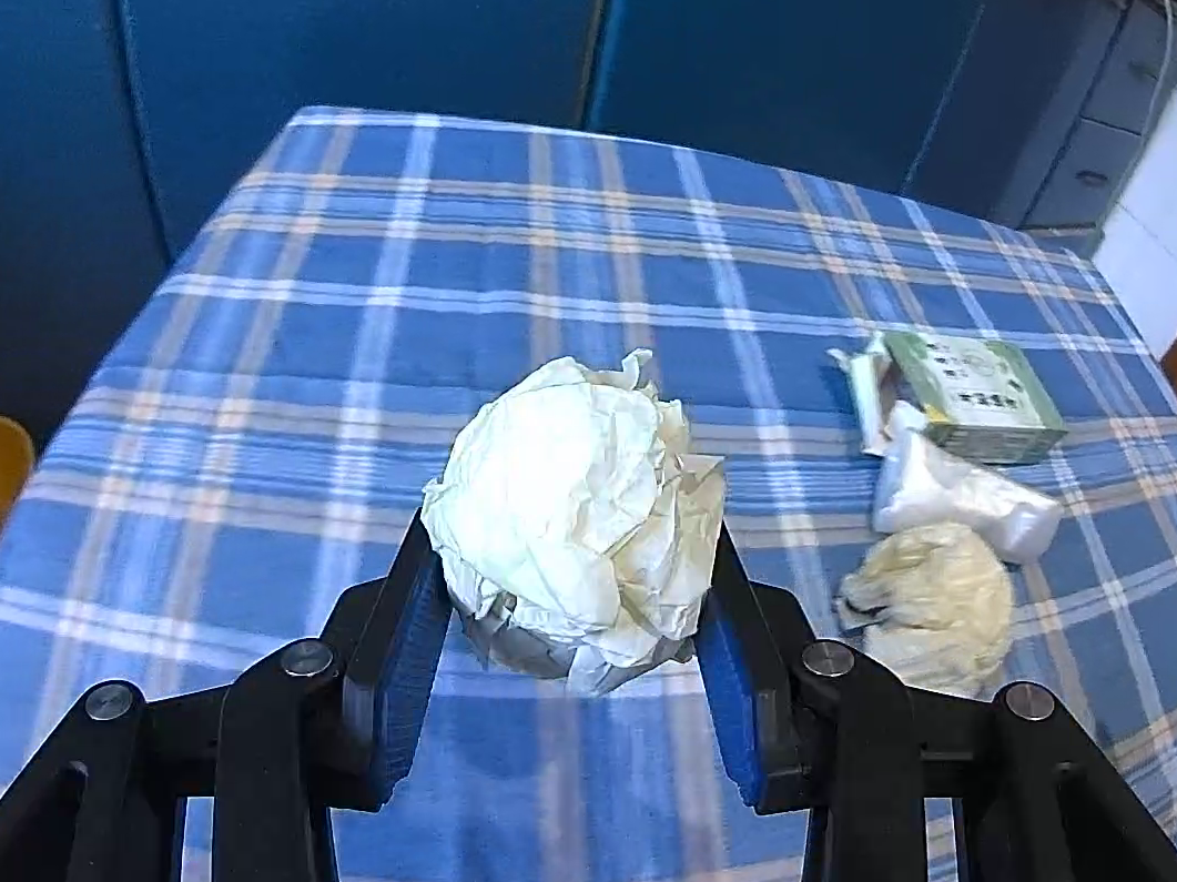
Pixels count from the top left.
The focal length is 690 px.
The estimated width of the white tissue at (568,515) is 0.042 m.
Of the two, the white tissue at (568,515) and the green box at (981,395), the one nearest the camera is the white tissue.
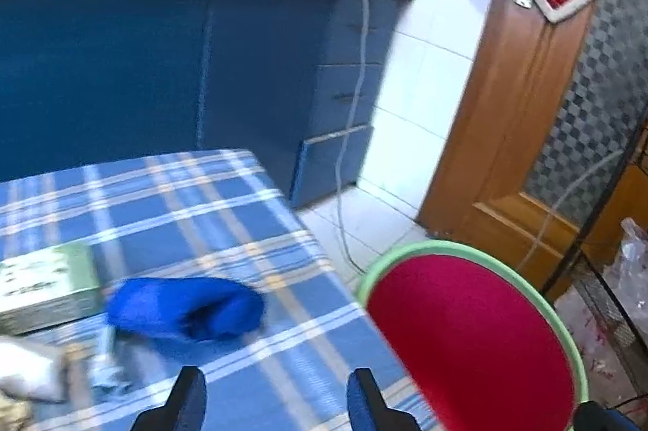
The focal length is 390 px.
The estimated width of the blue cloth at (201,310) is 0.034 m.
